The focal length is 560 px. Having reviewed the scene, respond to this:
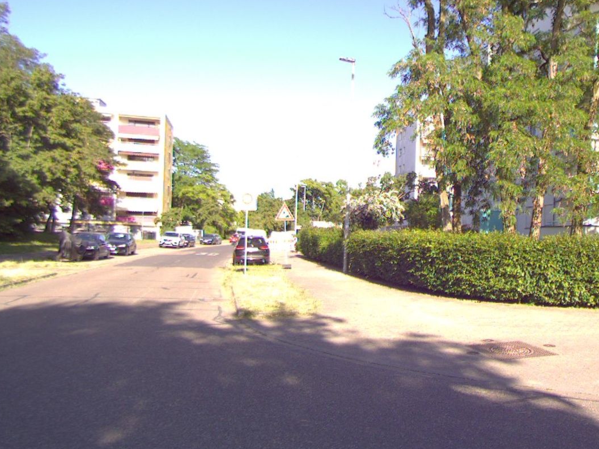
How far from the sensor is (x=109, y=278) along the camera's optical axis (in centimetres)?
1845

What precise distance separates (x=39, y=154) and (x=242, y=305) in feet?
110

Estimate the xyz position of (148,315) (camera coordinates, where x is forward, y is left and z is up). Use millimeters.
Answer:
(11079, 2779, -1650)

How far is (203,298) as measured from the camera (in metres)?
14.3

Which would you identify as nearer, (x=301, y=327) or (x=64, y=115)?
(x=301, y=327)

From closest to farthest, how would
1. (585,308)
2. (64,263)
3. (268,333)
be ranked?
1. (268,333)
2. (585,308)
3. (64,263)

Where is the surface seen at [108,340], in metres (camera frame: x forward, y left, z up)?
(8.46, 2.65, -1.59)

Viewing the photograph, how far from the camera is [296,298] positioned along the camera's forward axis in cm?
1314

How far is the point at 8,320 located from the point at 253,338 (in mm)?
4279

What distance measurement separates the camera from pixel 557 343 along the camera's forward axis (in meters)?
7.82

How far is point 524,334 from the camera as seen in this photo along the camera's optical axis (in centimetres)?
849

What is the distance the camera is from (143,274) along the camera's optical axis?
2078cm

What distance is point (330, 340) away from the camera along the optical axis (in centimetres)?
871

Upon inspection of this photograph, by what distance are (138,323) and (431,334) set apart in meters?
4.98

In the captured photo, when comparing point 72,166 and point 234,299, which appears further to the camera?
point 72,166

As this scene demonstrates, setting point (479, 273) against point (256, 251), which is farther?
point (256, 251)

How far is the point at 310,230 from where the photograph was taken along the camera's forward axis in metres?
33.1

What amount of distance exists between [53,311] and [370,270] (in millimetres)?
10962

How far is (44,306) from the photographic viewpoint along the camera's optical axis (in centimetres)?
1206

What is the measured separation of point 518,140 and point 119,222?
72.7m

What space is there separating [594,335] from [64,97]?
41.7m

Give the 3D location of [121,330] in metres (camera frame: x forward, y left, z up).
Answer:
(9.37, 2.75, -1.63)

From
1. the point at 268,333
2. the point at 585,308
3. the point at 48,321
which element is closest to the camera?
the point at 268,333
